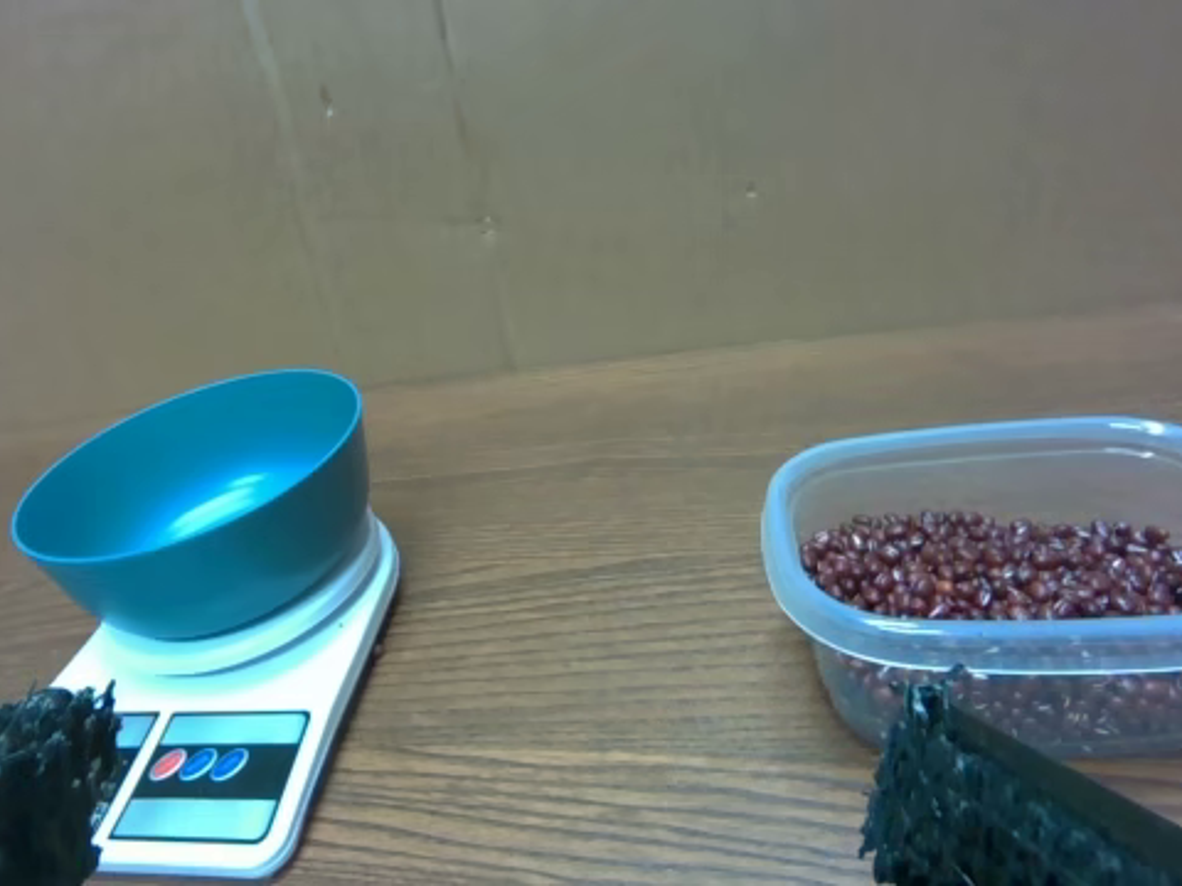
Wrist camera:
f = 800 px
Hey, how wide's the blue bowl? Give it in centimetres. Answer: 13.8 cm
Report the depth value at the blue bowl. Give it in centimetres. Answer: 44.3 cm
